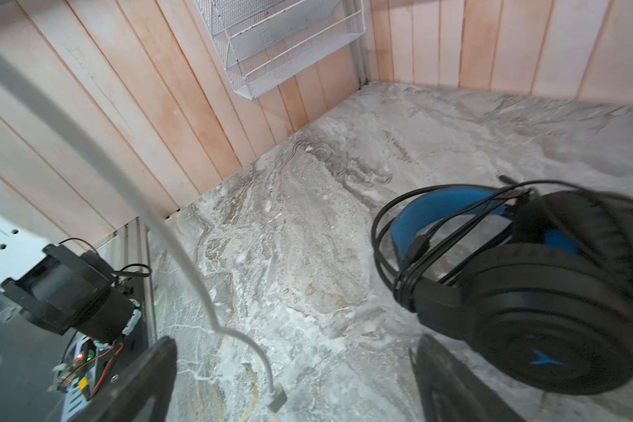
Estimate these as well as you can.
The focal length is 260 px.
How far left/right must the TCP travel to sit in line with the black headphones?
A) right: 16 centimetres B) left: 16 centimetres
A
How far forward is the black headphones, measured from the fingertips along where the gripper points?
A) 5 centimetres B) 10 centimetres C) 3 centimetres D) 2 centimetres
A
